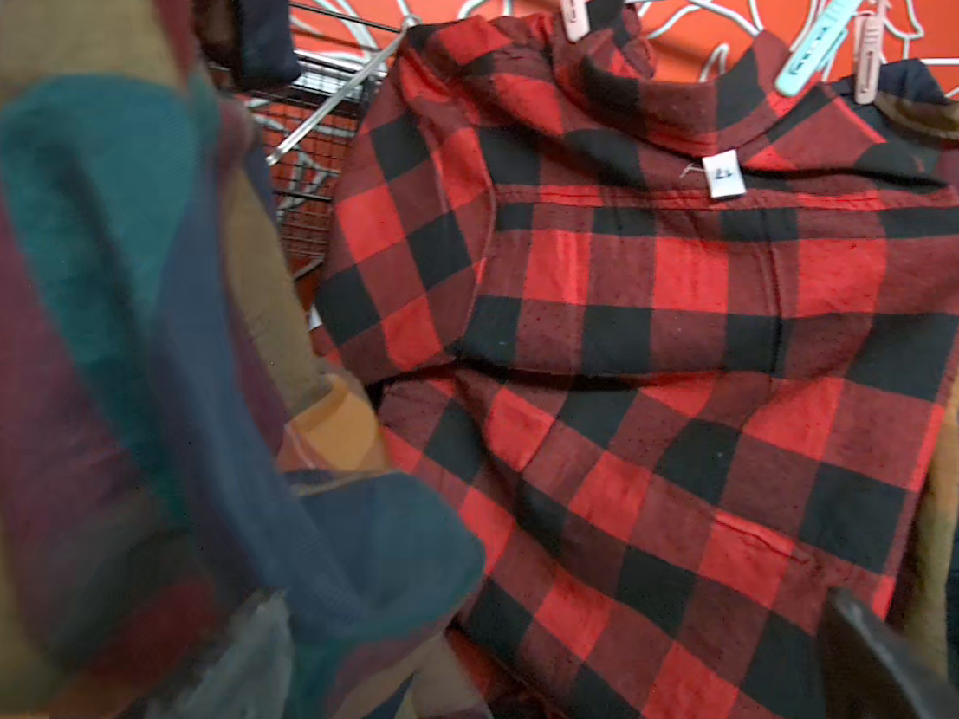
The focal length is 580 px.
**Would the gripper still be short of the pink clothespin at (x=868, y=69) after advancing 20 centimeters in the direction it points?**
Yes

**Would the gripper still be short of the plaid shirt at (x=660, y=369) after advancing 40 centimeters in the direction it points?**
No

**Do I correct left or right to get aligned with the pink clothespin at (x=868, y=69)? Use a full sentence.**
The pink clothespin at (x=868, y=69) is positioned to the gripper's right.

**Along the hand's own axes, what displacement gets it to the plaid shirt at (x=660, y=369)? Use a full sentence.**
The fingertips will meet the plaid shirt at (x=660, y=369) after a gripper-frame move of 5.9 centimeters to the right, 10.1 centimeters down and 21.2 centimeters forward.

